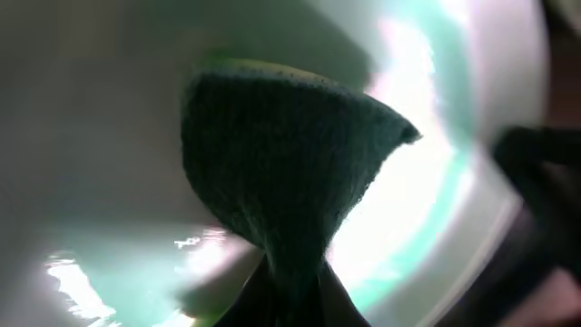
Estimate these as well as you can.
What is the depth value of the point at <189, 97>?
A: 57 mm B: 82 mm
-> B: 82 mm
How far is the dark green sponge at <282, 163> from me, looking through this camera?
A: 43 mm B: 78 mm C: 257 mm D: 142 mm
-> B: 78 mm
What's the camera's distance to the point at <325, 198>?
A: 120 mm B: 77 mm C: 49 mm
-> B: 77 mm
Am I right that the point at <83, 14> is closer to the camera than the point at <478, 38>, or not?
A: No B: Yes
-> B: Yes
